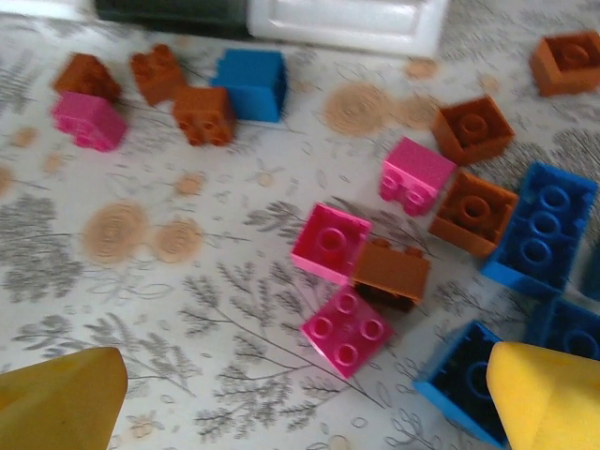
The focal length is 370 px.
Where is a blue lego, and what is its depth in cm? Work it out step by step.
Position in the image: (253, 75)
Edge pixels: (247, 119), (250, 49)
Apparent size = √((250 − 247)² + (119 − 49)²) = 70 px
Real size ≈ 4.2 cm
Distance = focal length × real size / apparent size = 370 × 4.2 / 70 = 22.2 cm
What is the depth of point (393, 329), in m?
0.17
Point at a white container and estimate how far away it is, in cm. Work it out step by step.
Position in the image: (397, 27)
Edge pixels: (248, 28), (442, 28)
Apparent size = 442 − 248 = 194 px
Real size ≈ 12.2 cm
Distance = focal length × real size / apparent size = 370 × 12.2 / 194 = 23.3 cm
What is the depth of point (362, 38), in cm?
22.9
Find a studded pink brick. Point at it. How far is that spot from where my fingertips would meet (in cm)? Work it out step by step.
Where the fingertips would meet: pixel (307, 364), depth ≈ 9.3 cm
Studded pink brick: pixel (415, 173), depth ≈ 18.3 cm
Ahead = object depth − fingertip depth = 18.3 − 9.3 = 9.0 cm
Right of the fingertips ≈ 5.5 cm
Down from the fingertips ≈ -6.1 cm
Distance = √(ahead² + right² + down²) = √(9.0² + 5.5² + (-6.1)²) = 12.2 cm
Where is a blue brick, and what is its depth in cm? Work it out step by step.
Position in the image: (532, 260)
Edge pixels: (517, 291), (568, 173)
Apparent size = √((568 − 517)² + (291 − 173)²) = 129 px
Real size ≈ 6.6 cm
Distance = focal length × real size / apparent size = 370 × 6.6 / 129 = 18.9 cm
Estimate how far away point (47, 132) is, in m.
0.26
